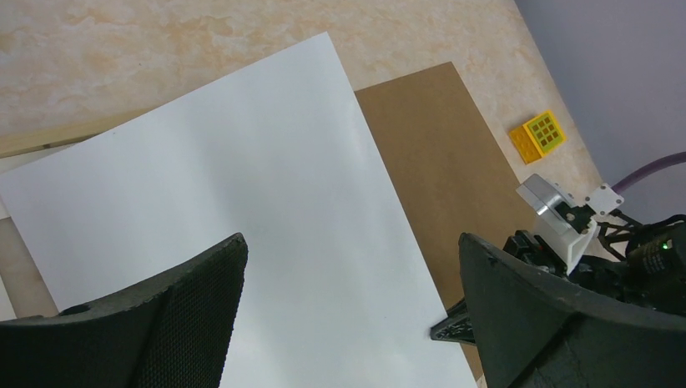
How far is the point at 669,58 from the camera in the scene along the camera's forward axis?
615 millimetres

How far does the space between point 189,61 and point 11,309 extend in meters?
0.282

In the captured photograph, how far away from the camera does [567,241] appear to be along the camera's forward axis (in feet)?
0.912

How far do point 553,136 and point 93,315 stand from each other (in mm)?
701

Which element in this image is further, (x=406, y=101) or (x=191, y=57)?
(x=406, y=101)

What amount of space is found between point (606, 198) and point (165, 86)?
16.70 inches

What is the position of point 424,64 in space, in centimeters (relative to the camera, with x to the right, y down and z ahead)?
(13.0, -20.6, 57.2)

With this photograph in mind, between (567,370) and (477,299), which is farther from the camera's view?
(477,299)

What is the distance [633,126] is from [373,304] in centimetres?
68.1

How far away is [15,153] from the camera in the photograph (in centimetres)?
31.5

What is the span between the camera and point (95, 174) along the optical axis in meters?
0.328

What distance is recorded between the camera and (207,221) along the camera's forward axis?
0.336 metres

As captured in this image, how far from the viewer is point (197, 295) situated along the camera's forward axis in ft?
0.329

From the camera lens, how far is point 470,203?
1.732 feet

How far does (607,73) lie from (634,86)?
0.056 meters

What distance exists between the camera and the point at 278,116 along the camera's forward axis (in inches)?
13.25

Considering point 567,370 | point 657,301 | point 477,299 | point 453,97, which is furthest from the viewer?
point 453,97

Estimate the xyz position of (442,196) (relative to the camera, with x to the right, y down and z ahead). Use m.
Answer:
(0.142, 0.004, 0.508)

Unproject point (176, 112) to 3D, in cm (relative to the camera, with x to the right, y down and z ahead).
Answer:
(-15.4, -7.6, 33.7)

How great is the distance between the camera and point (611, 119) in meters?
0.713

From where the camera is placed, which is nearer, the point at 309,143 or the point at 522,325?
the point at 522,325

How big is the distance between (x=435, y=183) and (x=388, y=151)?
0.084 metres

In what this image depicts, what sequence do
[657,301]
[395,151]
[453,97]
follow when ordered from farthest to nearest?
[453,97] → [395,151] → [657,301]
